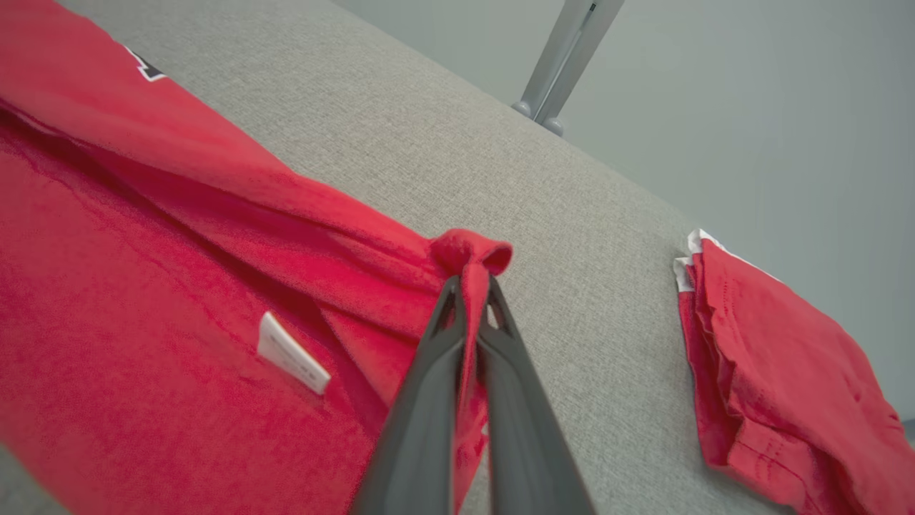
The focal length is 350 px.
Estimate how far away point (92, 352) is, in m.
0.114
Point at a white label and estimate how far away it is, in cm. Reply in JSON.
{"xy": [281, 349], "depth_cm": 12.9}
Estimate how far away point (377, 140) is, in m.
0.228
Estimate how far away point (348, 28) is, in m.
0.318
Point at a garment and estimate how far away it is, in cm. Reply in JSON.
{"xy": [173, 238], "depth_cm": 14.3}
